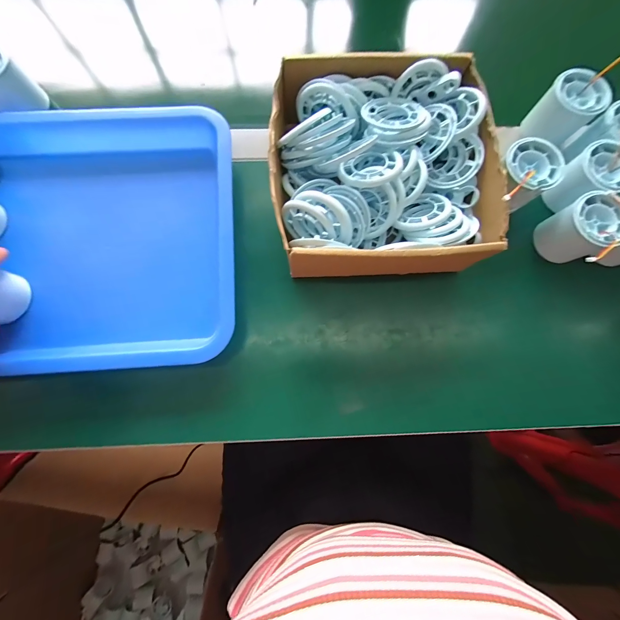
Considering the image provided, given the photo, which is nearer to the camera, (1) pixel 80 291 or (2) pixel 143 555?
(1) pixel 80 291

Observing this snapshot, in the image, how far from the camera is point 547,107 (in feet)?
1.027

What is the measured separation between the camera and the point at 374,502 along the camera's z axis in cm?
41.8

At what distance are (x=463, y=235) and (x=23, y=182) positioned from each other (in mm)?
470

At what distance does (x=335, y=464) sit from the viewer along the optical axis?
42.7 centimetres

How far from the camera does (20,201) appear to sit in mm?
312

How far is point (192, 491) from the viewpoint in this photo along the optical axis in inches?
33.57

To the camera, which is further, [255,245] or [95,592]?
[95,592]

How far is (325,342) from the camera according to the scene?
0.289 m

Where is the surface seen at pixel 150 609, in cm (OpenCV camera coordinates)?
(-45.0, 84.8, 80.0)

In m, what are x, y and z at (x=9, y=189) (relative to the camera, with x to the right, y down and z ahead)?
(-0.327, -0.131, 0.308)

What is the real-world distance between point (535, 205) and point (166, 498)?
3.574ft

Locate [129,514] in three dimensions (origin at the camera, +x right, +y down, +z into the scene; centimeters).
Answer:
(-53.1, 60.0, 83.0)

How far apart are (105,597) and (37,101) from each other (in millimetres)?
1177

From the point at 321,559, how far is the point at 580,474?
0.857 m

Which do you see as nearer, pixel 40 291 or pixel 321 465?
pixel 40 291

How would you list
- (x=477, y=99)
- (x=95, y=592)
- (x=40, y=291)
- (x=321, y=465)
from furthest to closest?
(x=95, y=592)
(x=321, y=465)
(x=40, y=291)
(x=477, y=99)

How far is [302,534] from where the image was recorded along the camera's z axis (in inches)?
12.96

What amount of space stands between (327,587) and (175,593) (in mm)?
951

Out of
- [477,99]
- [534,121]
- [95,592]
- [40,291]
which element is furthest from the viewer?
[95,592]

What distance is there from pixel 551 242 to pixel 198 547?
1.110 meters

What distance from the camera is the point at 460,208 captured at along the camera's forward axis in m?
0.272

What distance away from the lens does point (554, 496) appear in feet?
2.655
